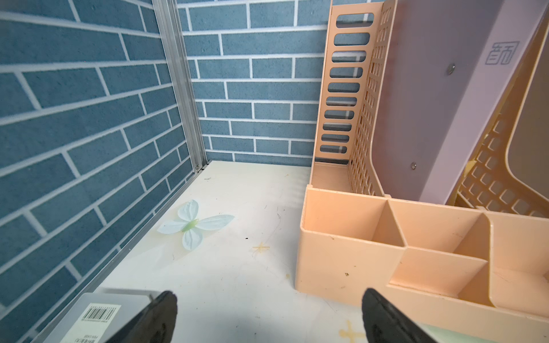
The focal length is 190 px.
To point directly at the grey box @ x=97, y=315, which way does the arm need to shift in the wrist camera view, upward or downward?
A. down
B. up
A. down
The file rack @ x=386, y=231: still ahead of the fingertips after they advance 0.06 m in the direction they face?
A. Yes
B. No
A. Yes
What advance is still needed to bring the fingertips level with the grey box @ x=97, y=315?
A. 0.048 m
B. 0.088 m
C. 0.026 m
A. 0.048 m
Relative to my gripper, is the file rack @ x=386, y=231 on the left or the right?
A. left
B. right
B. right
